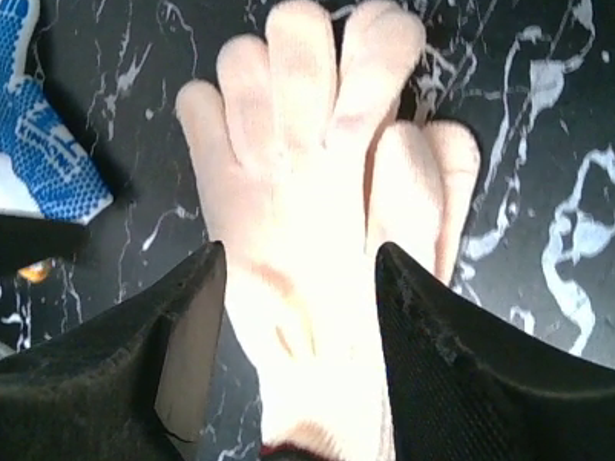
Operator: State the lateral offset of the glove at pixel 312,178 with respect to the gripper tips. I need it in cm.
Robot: Just about 0.3 centimetres to the right.
